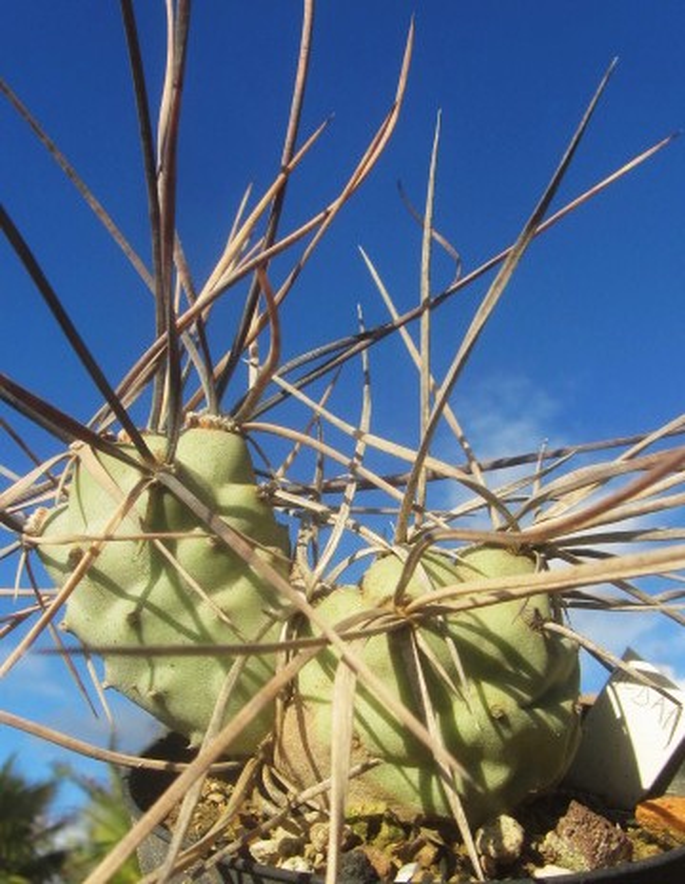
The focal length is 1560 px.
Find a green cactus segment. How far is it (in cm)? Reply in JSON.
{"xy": [172, 580], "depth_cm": 23.1}
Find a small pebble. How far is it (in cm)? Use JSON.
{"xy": [587, 841], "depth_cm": 23.0}
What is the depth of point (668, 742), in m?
0.260
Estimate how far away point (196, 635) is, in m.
0.232
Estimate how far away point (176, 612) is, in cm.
23.1
